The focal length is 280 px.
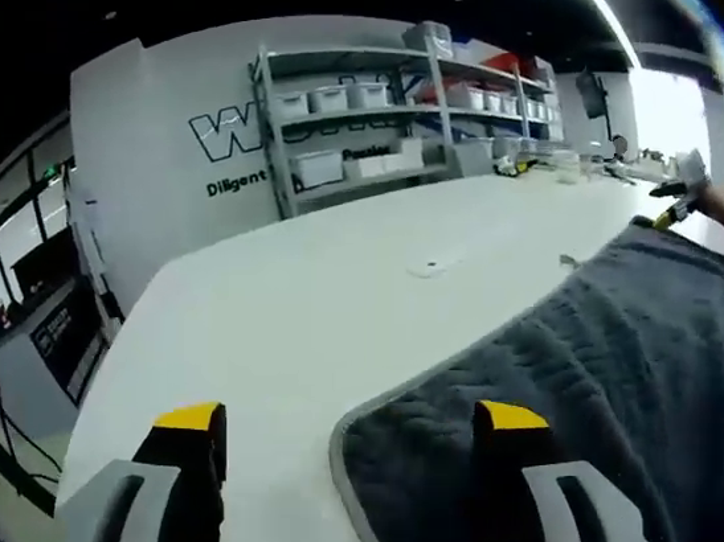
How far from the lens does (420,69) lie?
2.483m

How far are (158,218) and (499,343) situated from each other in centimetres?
252.3

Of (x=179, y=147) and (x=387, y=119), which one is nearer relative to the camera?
(x=179, y=147)

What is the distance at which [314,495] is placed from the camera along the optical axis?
0.384 ft

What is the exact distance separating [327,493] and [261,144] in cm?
256.0

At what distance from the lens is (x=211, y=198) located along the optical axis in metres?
2.114

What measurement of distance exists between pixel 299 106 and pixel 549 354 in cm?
221.4

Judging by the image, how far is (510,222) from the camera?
48.5 centimetres

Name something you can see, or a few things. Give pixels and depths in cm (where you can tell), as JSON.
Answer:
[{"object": "white wall", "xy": [170, 127], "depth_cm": 172.7}, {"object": "white worktop", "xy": [315, 298], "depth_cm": 33.7}, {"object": "grey towel", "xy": [581, 380]}]

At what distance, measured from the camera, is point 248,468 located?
0.440 feet

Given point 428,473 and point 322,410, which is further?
point 322,410

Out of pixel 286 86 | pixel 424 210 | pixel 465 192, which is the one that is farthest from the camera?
pixel 286 86

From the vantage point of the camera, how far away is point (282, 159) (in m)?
1.741

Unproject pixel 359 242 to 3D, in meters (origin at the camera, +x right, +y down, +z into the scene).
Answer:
(-0.005, -0.052, 0.509)

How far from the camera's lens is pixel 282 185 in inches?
88.69

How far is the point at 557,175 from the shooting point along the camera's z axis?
0.882 meters

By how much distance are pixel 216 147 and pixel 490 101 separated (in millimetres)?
2854

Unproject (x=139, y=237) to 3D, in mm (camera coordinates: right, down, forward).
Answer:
(-1857, -312, 1800)
